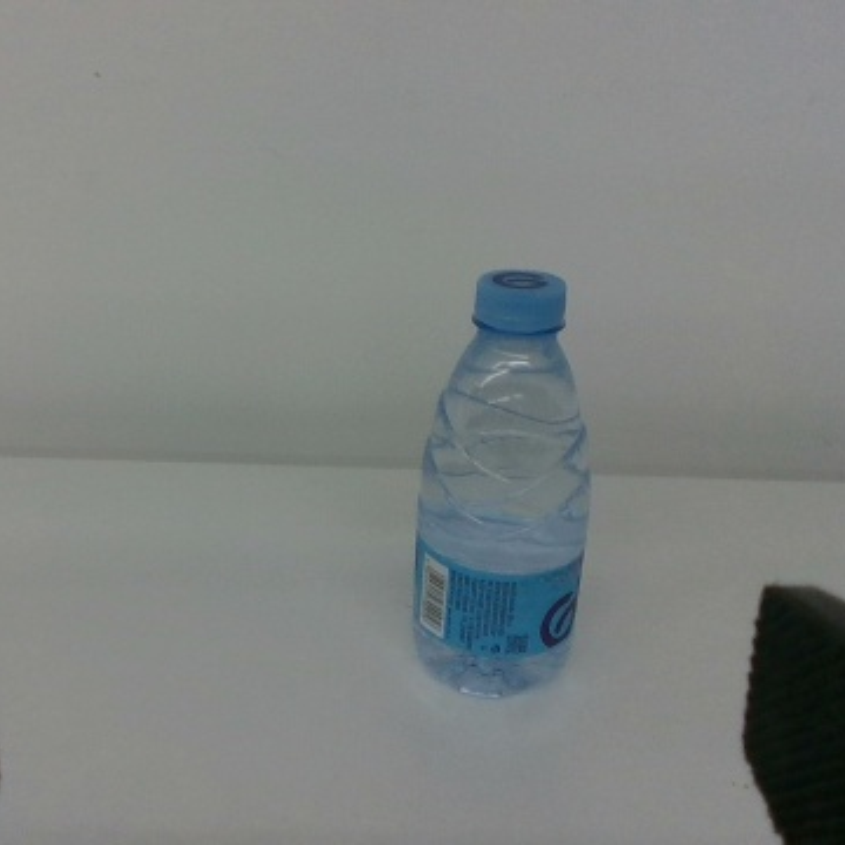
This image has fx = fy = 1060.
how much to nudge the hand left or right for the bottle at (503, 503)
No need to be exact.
Something like 5 centimeters to the right.
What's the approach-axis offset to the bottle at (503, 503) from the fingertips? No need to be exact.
24 centimeters in the pointing direction.
